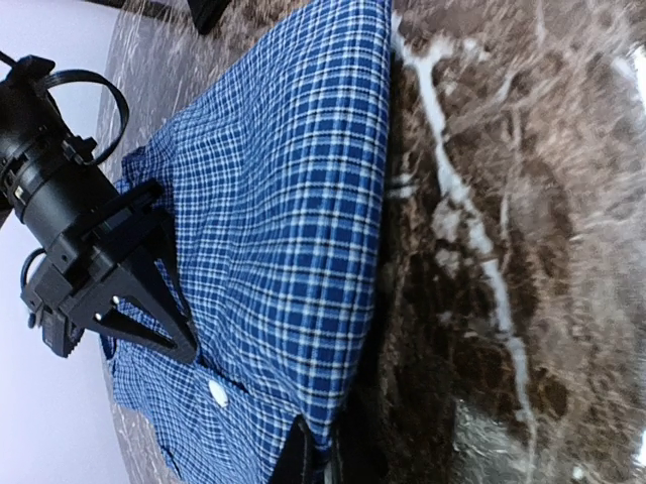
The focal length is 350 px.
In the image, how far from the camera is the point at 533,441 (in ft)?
0.292

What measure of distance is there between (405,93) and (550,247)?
0.256ft

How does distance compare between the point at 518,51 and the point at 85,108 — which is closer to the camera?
the point at 518,51

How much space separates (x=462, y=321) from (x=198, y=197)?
142 millimetres

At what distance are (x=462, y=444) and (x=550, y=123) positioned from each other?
0.117 m

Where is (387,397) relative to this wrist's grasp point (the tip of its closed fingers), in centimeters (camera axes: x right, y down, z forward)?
(2.8, 1.0, 3.9)

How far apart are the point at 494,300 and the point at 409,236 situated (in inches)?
1.54

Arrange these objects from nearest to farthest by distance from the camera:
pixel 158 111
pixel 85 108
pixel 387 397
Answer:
1. pixel 387 397
2. pixel 158 111
3. pixel 85 108

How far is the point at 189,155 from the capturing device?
182 millimetres

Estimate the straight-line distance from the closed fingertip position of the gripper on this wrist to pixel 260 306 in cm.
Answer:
4.2

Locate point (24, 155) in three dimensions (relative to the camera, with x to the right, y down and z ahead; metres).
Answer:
(-0.147, -0.045, 0.129)

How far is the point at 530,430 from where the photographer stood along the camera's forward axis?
0.296ft

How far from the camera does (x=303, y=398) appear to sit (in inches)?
3.46

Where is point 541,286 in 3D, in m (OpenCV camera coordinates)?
(0.071, 0.014, 0.092)

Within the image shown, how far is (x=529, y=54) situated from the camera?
8.8 cm

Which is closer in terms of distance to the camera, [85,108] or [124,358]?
[124,358]

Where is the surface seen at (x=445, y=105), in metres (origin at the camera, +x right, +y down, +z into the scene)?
(0.047, -0.050, 0.112)

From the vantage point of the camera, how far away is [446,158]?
11.3cm

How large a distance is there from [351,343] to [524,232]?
6.4 cm

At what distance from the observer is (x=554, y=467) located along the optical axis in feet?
0.268

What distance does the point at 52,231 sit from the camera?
0.140m

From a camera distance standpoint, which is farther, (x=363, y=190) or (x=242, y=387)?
(x=242, y=387)

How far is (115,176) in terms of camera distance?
0.397 m

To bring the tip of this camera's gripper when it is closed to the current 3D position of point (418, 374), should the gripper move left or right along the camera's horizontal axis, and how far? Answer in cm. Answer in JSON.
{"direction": "right", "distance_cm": 3.7}

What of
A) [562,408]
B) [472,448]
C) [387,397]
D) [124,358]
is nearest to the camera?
[562,408]

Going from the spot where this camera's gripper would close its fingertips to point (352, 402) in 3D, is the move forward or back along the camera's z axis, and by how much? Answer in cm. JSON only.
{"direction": "forward", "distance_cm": 5.1}
